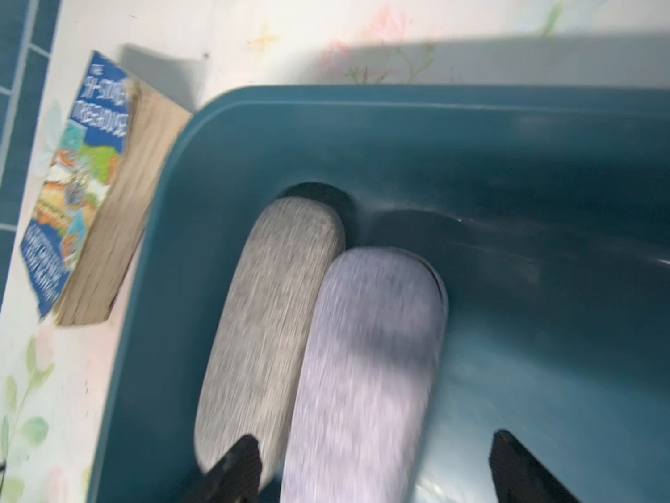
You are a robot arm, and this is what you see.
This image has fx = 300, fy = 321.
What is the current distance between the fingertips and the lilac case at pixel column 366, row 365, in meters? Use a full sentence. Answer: Measured from the fingertips, the lilac case at pixel column 366, row 365 is 0.040 metres away.
